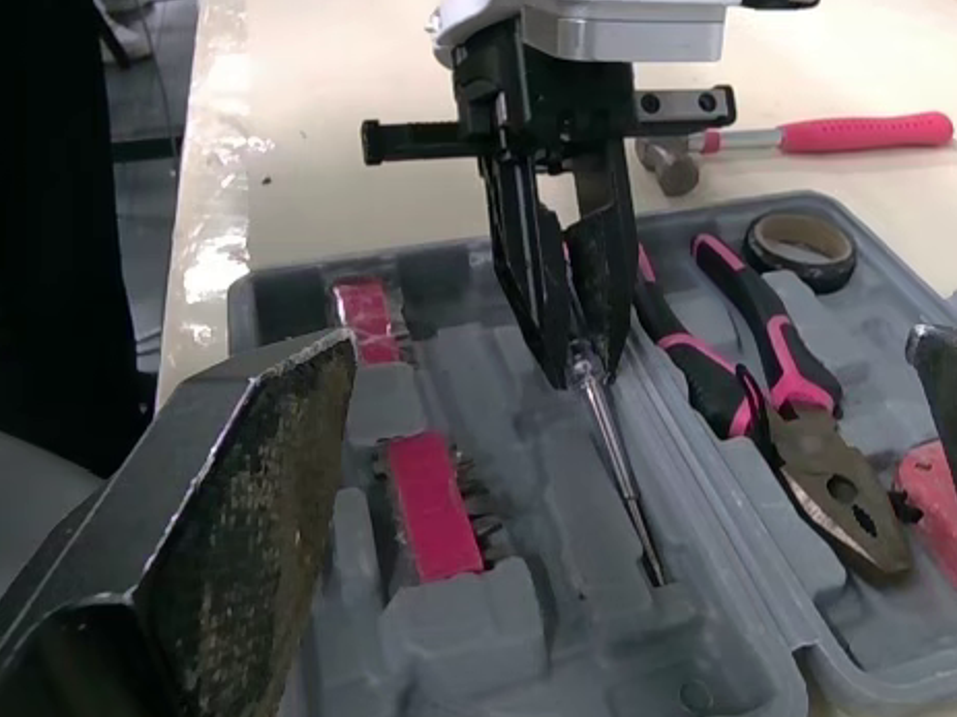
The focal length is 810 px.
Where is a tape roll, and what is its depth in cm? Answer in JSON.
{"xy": [805, 242], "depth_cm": 32.3}
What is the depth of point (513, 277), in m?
0.24
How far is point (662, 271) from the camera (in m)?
0.31
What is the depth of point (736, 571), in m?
0.20
